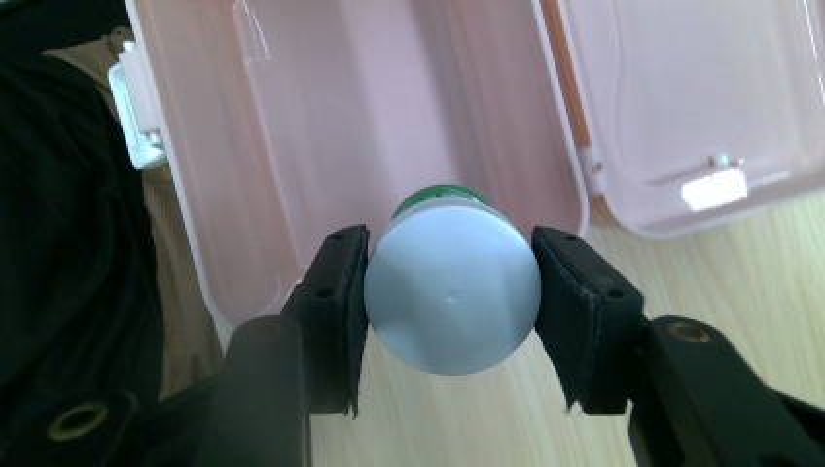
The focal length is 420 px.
What's the actual width across the small bottle?
Approximately 38 mm.

Let me know the depth of the small bottle.
Approximately 89 mm.

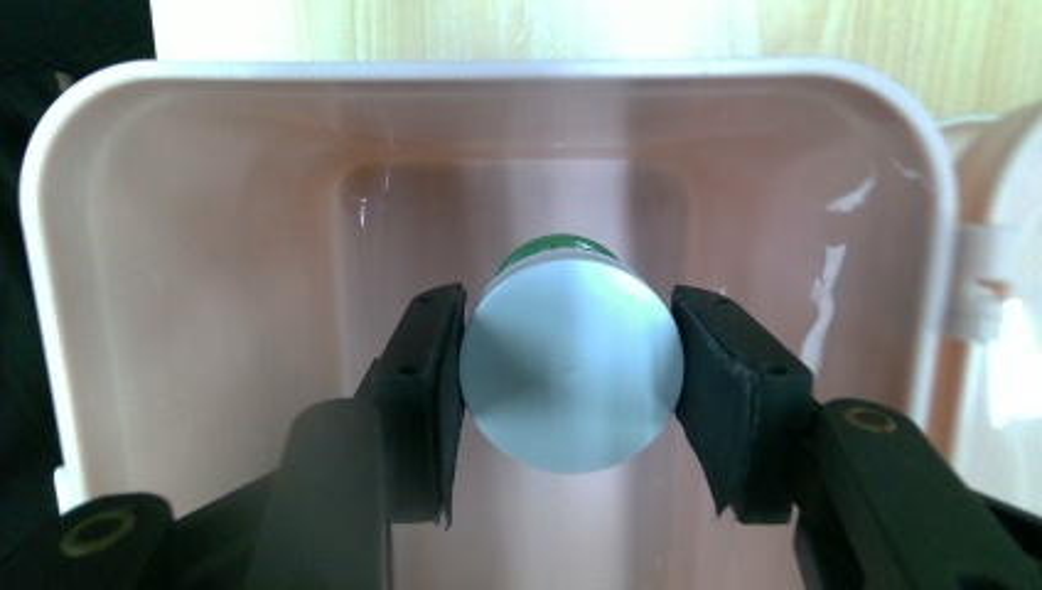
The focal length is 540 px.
What's the actual width across the can?
Approximately 38 mm.

Let me know the depth of the can.
Approximately 90 mm.

